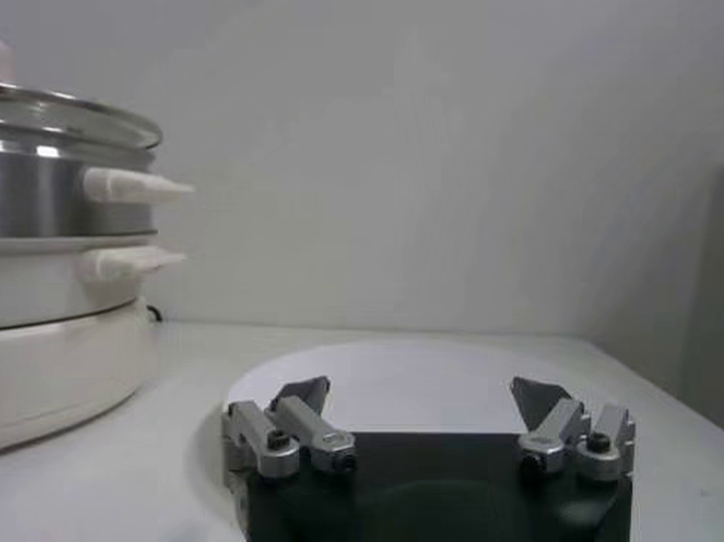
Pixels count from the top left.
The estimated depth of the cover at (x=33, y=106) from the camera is 33.8 centimeters.
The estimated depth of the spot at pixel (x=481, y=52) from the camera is 67.2 centimeters.
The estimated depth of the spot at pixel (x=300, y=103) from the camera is 70.3 centimeters.
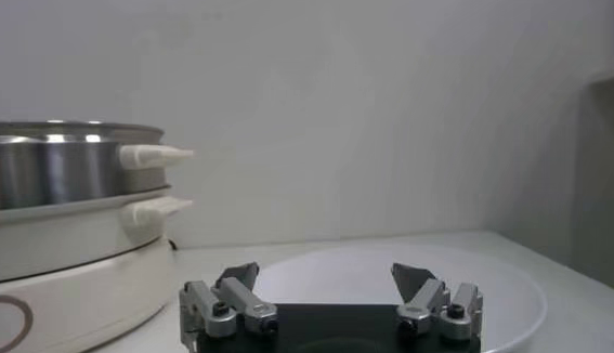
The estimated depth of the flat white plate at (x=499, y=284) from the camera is 37.6 centimeters.
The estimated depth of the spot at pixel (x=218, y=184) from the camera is 73.0 centimeters.
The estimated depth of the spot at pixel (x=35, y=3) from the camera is 74.1 centimeters.
